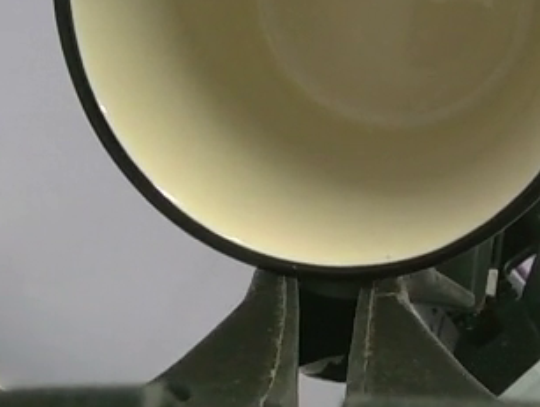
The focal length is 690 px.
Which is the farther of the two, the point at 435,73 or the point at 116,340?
the point at 116,340

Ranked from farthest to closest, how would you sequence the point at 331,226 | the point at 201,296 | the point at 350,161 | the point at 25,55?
the point at 201,296
the point at 25,55
the point at 350,161
the point at 331,226

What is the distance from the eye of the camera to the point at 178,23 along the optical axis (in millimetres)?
140

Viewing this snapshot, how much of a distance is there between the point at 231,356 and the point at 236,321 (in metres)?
0.01

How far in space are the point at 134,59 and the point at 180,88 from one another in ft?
0.04

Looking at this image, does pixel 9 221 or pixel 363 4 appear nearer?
pixel 363 4

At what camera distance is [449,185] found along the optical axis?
13.1cm

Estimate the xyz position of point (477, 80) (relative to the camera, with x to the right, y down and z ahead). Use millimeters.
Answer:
(47, -28, 152)

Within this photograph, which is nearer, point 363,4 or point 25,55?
point 363,4

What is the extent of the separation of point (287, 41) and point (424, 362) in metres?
0.10

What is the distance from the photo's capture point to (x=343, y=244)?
124 mm

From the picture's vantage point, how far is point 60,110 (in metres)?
0.77

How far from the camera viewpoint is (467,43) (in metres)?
0.15

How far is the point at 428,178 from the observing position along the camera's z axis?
0.14 m

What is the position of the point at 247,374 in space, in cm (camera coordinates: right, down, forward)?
(-0.2, 2.0, 8.4)

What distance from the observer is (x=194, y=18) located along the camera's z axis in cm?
14.4

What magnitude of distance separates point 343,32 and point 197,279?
67.0cm

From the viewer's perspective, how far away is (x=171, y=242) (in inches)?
31.57

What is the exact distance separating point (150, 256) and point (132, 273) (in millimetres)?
30

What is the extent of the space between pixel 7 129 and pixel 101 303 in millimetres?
218

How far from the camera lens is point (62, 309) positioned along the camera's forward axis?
2.728 ft

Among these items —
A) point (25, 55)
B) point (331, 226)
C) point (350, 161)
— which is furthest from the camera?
point (25, 55)

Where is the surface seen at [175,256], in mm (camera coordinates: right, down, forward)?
(-105, 59, 806)
